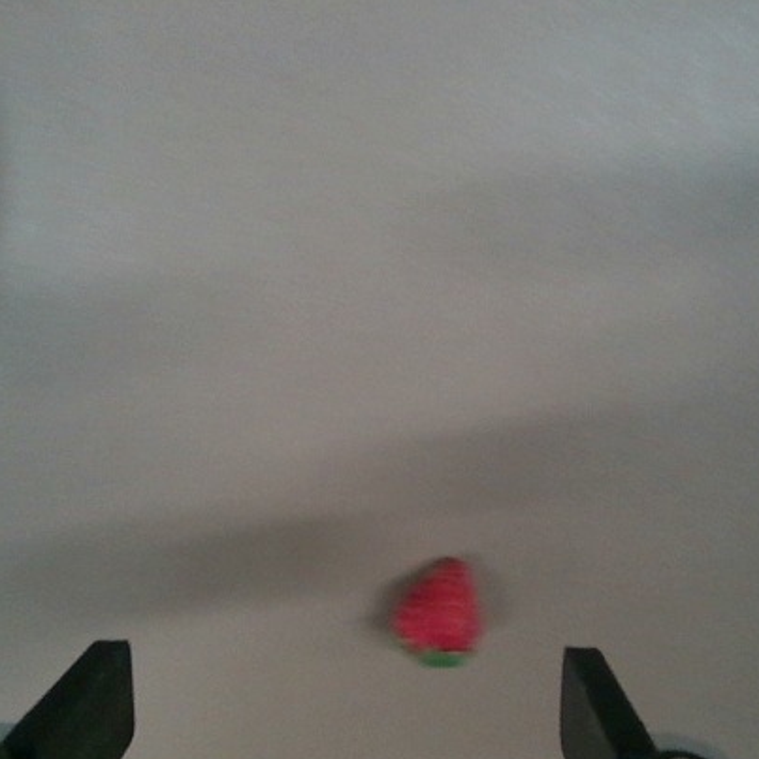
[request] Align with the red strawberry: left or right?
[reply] right
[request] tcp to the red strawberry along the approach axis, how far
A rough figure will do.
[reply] roughly 9 cm
